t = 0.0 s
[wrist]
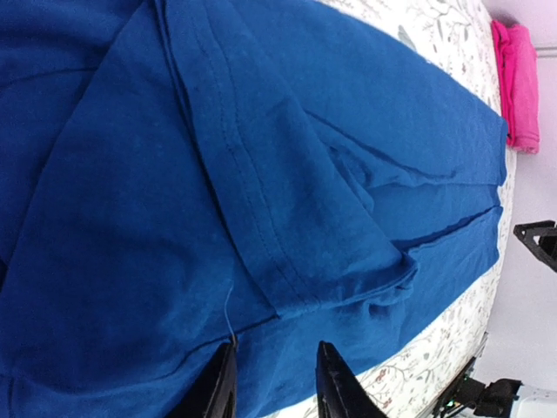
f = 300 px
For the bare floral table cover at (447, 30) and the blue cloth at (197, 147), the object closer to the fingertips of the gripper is the blue cloth.
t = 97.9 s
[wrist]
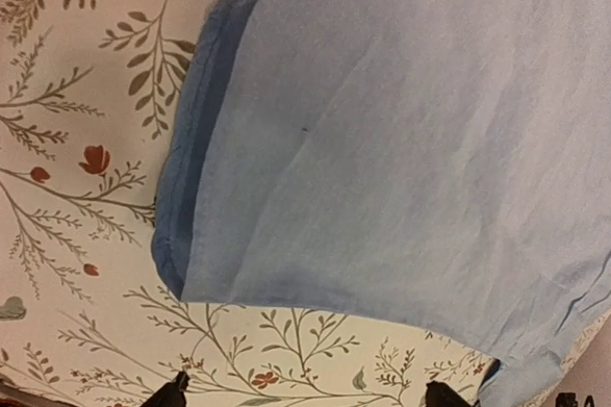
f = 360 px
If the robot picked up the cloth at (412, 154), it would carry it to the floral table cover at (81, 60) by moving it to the left in the frame.
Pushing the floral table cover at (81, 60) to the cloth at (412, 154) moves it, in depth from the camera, farther
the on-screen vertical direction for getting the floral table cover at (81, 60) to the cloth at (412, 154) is down
